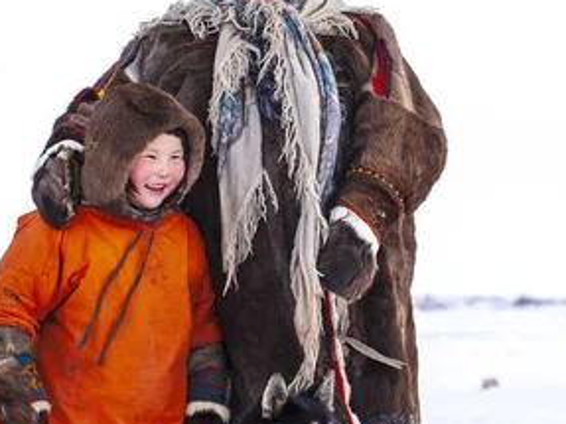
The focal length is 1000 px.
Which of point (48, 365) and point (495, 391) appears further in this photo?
point (495, 391)

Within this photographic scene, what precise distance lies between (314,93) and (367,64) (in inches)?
12.1

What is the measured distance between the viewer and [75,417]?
2.77m

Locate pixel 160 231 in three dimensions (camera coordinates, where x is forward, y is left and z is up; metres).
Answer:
(2.89, 0.35, -0.06)

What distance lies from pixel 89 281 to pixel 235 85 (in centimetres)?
72

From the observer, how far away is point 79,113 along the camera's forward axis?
312 centimetres

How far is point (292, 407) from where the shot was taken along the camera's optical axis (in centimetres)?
264

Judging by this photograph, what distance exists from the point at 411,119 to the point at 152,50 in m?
0.88

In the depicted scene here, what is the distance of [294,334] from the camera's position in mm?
2896

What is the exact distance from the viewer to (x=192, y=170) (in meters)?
2.88

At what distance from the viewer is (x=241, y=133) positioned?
9.80 feet

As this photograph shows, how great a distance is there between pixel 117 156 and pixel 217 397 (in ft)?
2.51

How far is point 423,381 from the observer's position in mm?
17030

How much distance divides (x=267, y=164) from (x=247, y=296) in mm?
395

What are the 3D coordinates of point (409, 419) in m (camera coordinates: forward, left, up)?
(2.97, -0.38, -0.62)

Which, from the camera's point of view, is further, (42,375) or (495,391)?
(495,391)

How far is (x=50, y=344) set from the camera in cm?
284

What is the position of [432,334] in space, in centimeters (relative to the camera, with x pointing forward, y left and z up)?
(3169, -474, -387)

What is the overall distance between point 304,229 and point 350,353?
17.1 inches

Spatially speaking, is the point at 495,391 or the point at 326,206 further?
the point at 495,391

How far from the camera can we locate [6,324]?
2.68 metres
